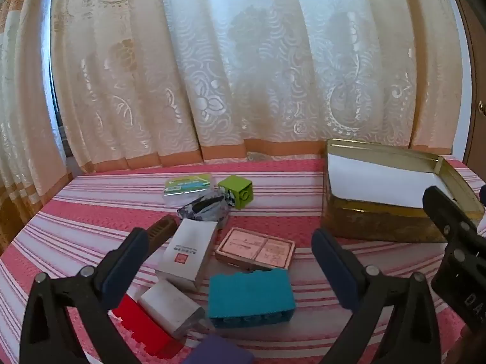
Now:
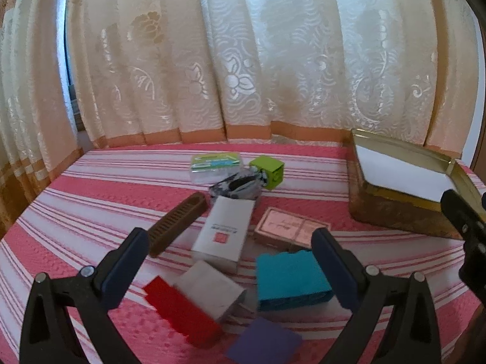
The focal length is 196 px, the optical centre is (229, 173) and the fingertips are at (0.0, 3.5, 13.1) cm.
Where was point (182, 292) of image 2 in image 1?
[144, 307]
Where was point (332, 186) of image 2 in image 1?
[305, 200]
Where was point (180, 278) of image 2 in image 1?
[143, 295]
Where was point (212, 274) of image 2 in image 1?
[172, 291]
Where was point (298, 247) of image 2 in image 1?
[257, 267]
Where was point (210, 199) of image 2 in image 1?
[179, 221]
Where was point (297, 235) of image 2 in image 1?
[257, 255]
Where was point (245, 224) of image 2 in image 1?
[205, 245]
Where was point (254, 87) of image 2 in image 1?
[223, 107]
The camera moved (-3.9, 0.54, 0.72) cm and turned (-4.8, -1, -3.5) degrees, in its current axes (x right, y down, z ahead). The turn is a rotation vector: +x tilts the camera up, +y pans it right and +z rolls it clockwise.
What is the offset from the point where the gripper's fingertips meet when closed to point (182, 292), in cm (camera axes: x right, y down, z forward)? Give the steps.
Match in image 1: (144, 307)
Lens distortion: too large to triangulate
Depth ≈ 12.8 cm
Right of the camera ≈ -3.6 cm
Down from the camera ≈ 9.2 cm
From the fingertips = (right, down, depth) − fingertips = (-3.6, 9.2, 12.8) − (0.0, 3.5, 13.1) = (-3.6, 5.7, -0.3) cm
Between the fingers? no
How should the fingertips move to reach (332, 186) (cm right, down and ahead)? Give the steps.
Match in image 1: (305, 200)
Lens distortion: too large to triangulate
Depth ≈ 26.0 cm
Right of the camera ≈ 15.1 cm
Down from the camera ≈ 1.9 cm
From the fingertips = (right, down, depth) − fingertips = (15.1, 1.9, 26.0) − (0.0, 3.5, 13.1) = (15.1, -1.6, 12.9) cm
Between the fingers? no
